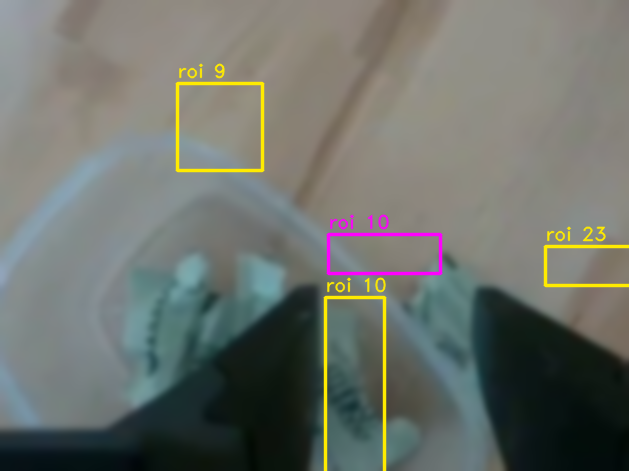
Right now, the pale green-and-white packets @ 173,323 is four inches from the gripper tips.
